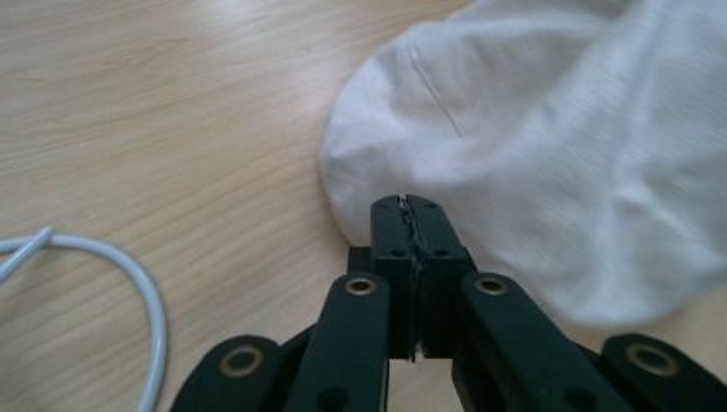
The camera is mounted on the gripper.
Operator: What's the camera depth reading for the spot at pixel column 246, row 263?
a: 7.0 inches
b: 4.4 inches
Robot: a: 7.0 inches
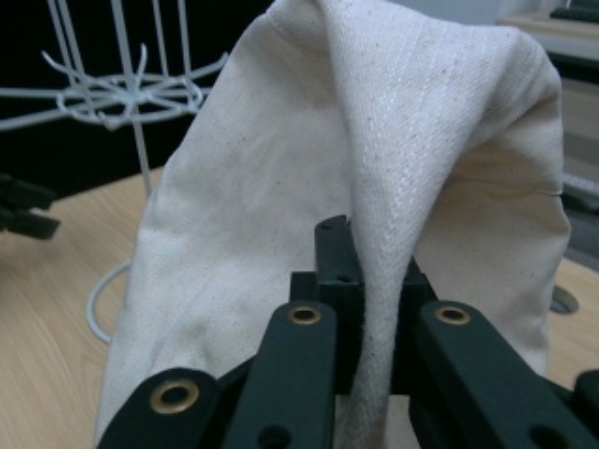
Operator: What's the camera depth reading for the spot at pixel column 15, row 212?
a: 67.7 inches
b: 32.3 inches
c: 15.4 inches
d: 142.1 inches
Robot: c: 15.4 inches
